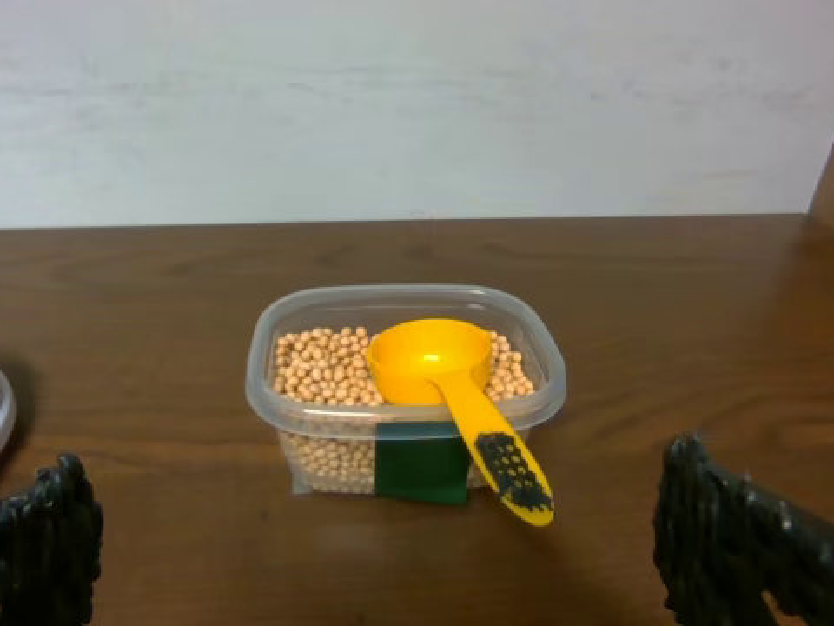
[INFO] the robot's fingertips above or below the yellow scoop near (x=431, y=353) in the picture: below
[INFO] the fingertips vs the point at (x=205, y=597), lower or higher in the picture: higher
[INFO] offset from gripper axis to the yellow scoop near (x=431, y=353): 0.037 metres right / 0.083 metres down
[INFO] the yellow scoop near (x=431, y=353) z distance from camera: 0.317 metres
